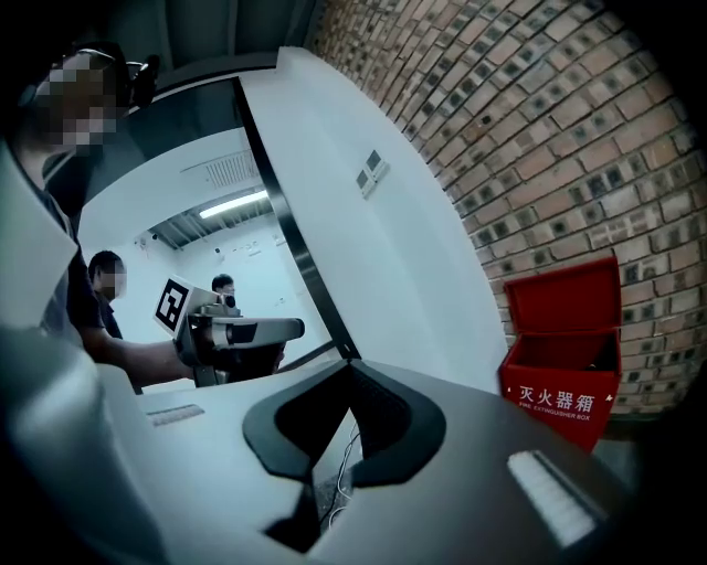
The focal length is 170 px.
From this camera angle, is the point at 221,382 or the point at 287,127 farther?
the point at 287,127

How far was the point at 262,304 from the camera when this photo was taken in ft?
10.019

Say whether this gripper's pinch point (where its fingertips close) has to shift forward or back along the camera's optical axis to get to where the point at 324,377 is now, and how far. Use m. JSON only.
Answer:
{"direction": "back", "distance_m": 0.023}

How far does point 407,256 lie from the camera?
0.589 metres

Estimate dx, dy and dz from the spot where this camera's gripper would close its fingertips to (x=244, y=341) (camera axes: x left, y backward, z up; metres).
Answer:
(0.111, -0.052, -0.017)

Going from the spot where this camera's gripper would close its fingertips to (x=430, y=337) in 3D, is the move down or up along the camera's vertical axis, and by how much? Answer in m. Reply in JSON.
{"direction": "down", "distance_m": 0.183}

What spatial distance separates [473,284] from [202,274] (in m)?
4.124

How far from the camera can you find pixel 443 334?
0.582 metres

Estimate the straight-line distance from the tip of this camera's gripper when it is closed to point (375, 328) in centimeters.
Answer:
46.0

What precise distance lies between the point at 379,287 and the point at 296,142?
2.271ft

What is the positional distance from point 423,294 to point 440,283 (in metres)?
0.091

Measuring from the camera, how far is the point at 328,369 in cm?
9.5

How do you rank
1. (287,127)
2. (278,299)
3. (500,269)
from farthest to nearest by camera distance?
1. (278,299)
2. (287,127)
3. (500,269)

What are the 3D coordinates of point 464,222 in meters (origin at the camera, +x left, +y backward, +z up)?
(-0.403, -0.515, 0.199)

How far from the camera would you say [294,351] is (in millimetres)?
3040

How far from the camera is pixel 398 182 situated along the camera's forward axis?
484mm

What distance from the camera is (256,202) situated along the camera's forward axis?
3.019 metres

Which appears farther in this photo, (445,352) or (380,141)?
(445,352)

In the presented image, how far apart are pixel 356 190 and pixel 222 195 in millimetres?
2155

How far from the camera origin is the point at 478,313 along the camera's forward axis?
49.4 cm

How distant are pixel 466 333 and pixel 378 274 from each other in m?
0.386

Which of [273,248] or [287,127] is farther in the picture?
[273,248]

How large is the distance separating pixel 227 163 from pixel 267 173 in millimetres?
1617

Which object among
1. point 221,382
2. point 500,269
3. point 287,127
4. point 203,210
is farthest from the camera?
point 203,210

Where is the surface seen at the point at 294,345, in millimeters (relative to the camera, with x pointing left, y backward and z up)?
(1135, -3064, -1348)

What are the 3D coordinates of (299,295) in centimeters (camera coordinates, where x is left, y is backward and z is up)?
(107.2, -334.4, -35.8)

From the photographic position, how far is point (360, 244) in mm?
584
